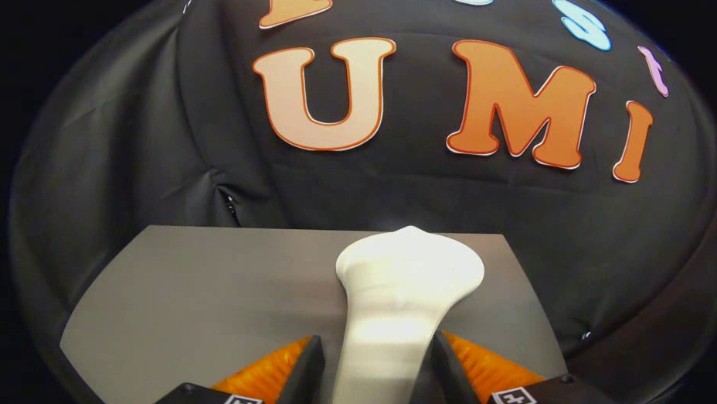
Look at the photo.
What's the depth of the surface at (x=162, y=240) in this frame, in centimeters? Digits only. 29
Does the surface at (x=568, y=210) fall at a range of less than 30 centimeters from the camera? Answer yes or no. No.
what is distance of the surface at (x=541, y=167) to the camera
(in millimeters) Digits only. 473
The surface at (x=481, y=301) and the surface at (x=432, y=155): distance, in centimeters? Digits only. 43
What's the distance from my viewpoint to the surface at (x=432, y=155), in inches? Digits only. 21
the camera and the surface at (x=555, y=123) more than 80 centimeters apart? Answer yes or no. No.
